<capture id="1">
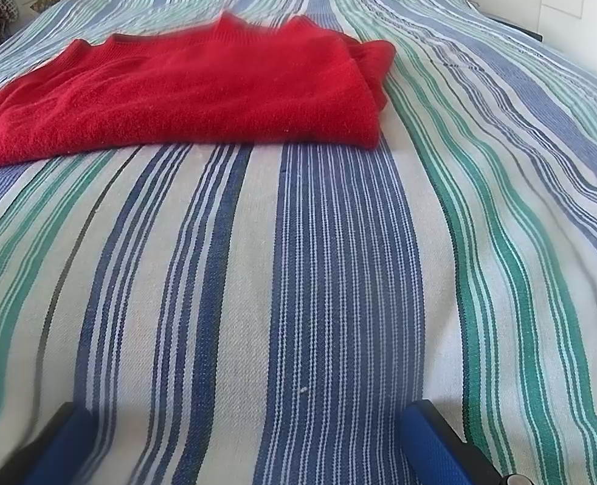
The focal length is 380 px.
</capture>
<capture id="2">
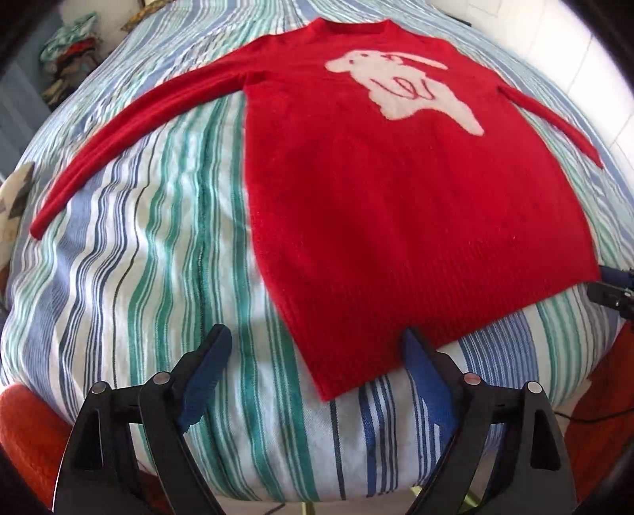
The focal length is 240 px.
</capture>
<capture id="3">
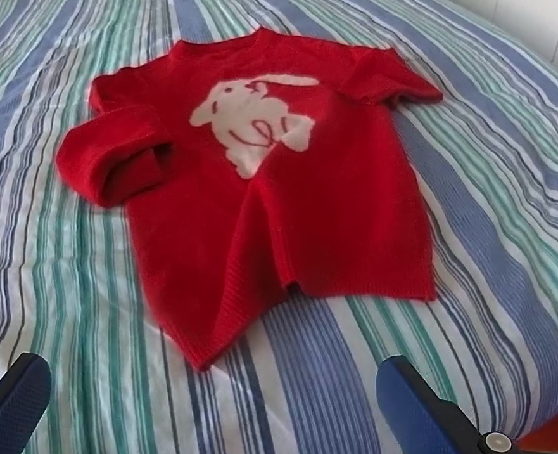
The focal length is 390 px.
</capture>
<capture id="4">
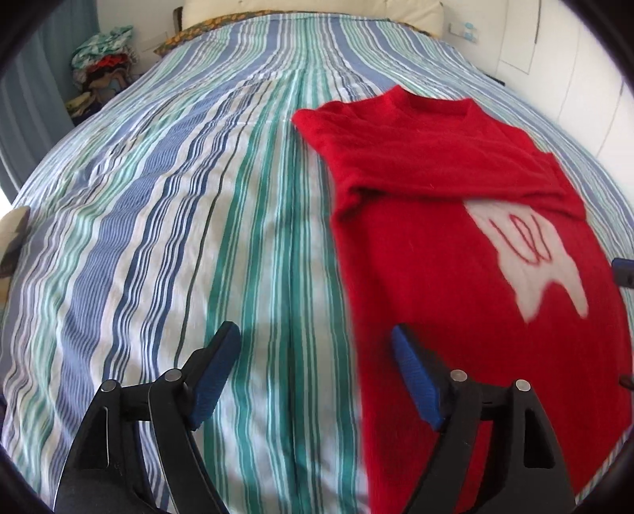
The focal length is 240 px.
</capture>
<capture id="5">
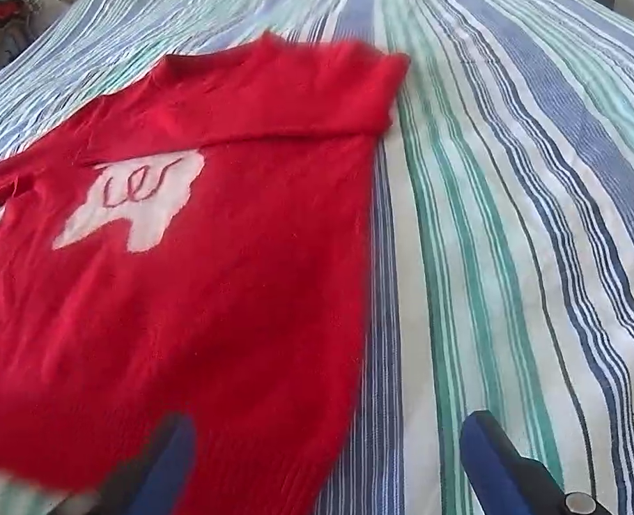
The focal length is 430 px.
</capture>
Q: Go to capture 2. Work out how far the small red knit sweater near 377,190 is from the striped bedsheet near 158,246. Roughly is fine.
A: about 0.15 m
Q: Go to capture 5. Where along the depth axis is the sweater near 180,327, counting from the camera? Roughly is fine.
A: about 0.21 m
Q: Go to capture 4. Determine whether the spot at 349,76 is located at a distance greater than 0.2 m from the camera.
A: yes
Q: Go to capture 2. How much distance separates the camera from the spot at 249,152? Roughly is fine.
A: about 0.16 m
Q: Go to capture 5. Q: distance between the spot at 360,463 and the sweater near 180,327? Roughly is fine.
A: about 0.11 m
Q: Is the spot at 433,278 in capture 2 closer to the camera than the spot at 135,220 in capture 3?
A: yes
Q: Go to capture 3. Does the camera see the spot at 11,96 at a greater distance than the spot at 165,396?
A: yes
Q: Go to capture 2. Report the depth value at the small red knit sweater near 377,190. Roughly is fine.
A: about 0.15 m
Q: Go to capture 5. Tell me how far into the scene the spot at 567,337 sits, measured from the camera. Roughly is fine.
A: about 0.18 m
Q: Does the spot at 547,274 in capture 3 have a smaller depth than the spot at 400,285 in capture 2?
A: no
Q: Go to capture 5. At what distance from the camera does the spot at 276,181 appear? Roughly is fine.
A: about 0.28 m
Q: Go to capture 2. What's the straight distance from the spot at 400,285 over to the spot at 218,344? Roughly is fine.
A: about 0.10 m
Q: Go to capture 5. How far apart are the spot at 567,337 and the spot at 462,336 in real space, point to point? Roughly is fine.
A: about 0.05 m
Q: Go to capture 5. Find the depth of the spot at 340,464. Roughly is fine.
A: about 0.16 m
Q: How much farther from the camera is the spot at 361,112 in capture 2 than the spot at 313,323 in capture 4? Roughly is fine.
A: 0.06 m
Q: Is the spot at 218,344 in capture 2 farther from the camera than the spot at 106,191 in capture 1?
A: no
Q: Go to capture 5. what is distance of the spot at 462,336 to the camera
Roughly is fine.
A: about 0.19 m
